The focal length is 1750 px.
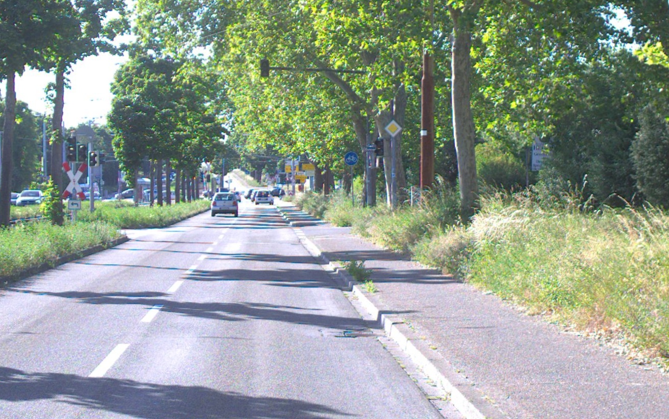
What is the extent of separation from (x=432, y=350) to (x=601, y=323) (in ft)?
6.34

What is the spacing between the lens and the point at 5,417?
11737mm

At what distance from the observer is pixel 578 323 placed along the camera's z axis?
17.9 m

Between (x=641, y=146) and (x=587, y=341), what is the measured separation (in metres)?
30.6

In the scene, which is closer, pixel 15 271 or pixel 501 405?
pixel 501 405

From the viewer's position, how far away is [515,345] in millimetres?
16401

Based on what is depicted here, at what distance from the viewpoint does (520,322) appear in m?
18.8

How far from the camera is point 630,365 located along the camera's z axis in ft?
47.3

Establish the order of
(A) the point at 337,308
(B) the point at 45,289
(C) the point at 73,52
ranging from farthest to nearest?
(C) the point at 73,52, (B) the point at 45,289, (A) the point at 337,308

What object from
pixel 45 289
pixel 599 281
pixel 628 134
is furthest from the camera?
pixel 628 134

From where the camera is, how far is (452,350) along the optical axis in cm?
1613

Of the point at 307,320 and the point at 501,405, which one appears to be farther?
the point at 307,320

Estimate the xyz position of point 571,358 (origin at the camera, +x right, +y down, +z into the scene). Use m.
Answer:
(2.04, 1.27, 15.09)

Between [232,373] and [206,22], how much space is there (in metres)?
43.1

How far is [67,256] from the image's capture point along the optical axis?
35646 millimetres

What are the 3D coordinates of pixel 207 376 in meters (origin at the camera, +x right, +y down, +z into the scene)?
(-1.05, 1.37, 14.39)

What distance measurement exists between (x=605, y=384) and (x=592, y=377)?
42 cm

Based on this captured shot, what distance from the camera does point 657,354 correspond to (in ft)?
47.5

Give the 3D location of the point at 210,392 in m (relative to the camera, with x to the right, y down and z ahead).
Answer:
(-0.94, 1.37, 13.23)

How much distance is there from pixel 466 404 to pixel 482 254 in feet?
48.9

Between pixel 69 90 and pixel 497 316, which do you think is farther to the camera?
pixel 69 90

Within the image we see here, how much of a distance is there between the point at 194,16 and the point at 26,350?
4086cm

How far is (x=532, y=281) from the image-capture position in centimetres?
2117
